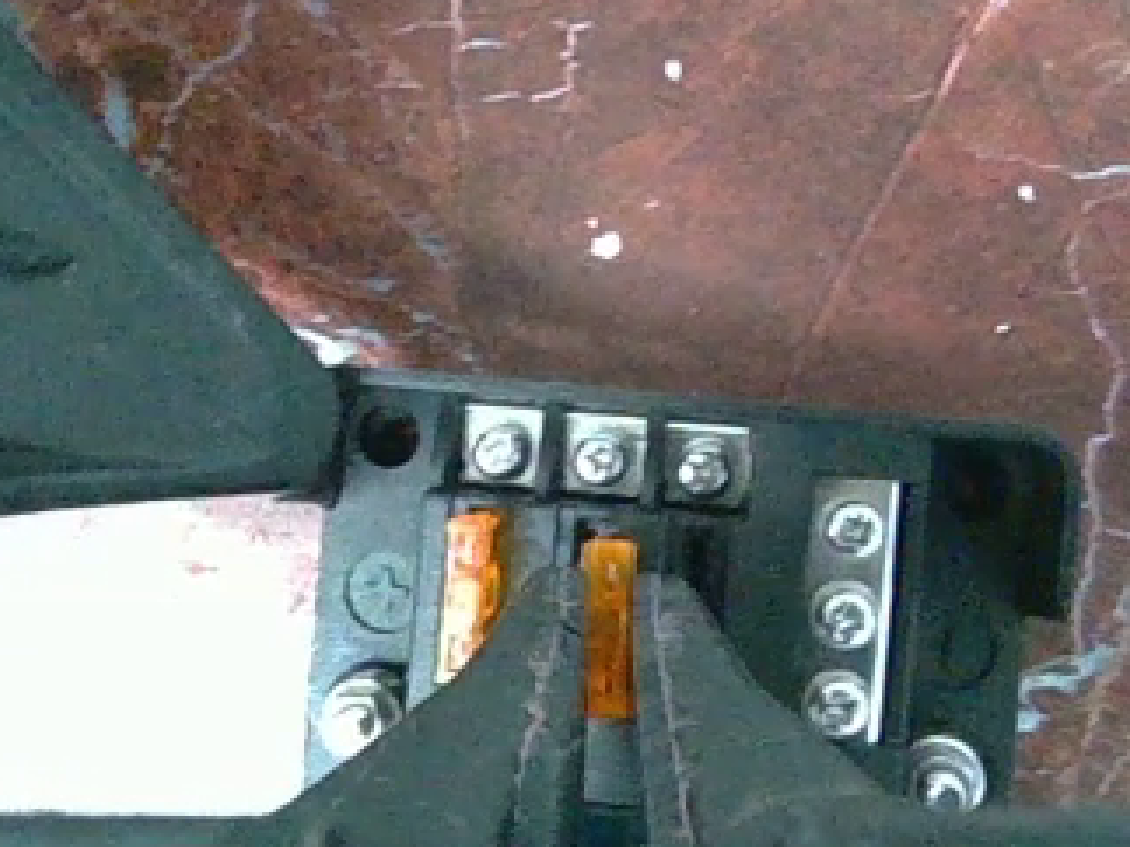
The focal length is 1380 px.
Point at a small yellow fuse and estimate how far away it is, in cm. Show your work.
Location: (606, 561)
Opposite edges: (610, 537), (610, 719)
Span in pixels = 719 - 537 = 182 px
True span ~ 2.0 cm
Depth = focal length * true span / span in pixels = 1380 * 2.0 / 182 = 15.2 cm
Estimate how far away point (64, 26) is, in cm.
18.8
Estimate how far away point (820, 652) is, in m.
0.156
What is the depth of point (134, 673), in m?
0.186
